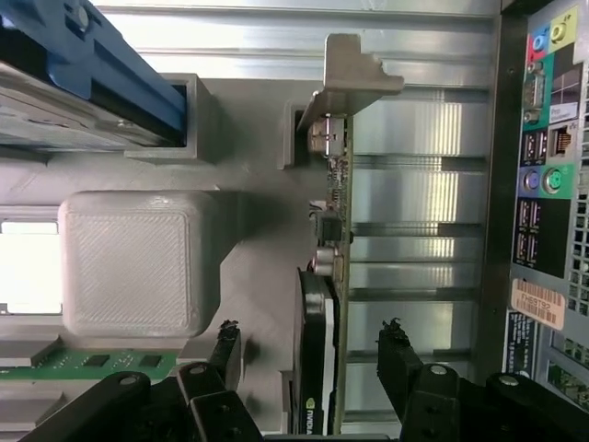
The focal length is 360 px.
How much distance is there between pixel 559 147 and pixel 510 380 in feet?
0.417

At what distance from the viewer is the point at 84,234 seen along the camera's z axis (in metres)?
0.067

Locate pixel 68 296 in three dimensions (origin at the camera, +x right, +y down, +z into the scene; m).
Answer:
(-0.043, 0.014, 0.068)

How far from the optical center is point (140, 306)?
68 mm

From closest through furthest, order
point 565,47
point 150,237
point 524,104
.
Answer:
point 150,237, point 565,47, point 524,104

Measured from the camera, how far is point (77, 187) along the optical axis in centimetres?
20.1

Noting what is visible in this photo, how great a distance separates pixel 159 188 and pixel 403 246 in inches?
5.75

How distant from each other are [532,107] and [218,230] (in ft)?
0.607

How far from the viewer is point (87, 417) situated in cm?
7.7

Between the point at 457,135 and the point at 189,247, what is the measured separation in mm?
193

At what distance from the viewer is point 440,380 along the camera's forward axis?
0.095m

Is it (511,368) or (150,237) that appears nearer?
(150,237)

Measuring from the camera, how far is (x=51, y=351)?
0.204 meters

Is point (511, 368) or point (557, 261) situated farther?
point (511, 368)

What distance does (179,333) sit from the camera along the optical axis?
2.74 inches

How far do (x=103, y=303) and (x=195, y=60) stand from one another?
0.175 metres

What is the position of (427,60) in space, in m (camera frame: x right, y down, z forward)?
(0.077, -0.095, 0.206)

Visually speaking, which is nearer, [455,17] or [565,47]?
[565,47]

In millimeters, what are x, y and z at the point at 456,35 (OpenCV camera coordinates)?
(93, -108, 205)

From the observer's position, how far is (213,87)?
0.659 ft

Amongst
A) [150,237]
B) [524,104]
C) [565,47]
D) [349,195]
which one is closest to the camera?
[150,237]

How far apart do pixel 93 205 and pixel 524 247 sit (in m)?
0.205

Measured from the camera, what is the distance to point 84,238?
0.067 m
